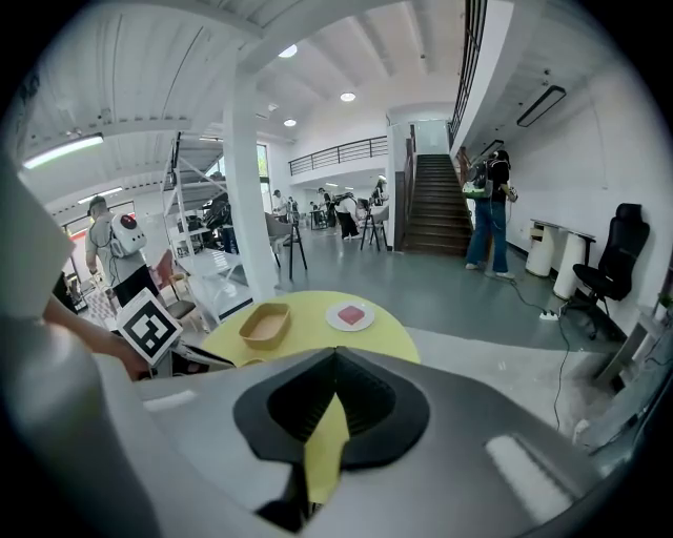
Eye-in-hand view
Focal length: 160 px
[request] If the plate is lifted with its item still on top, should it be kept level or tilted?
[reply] Level
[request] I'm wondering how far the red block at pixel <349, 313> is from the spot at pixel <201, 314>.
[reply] About 1.48 meters
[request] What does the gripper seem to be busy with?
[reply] Moving a yellow item at a table
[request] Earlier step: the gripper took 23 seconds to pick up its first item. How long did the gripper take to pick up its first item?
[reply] It took 23 seconds to pick up its first item.
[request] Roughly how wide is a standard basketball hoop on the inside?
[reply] A standard basketball hoop is about 46 centimetres (18 inches) across on the inside.
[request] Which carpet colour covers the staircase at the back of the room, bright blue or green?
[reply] Neither, the stairs are dark brown
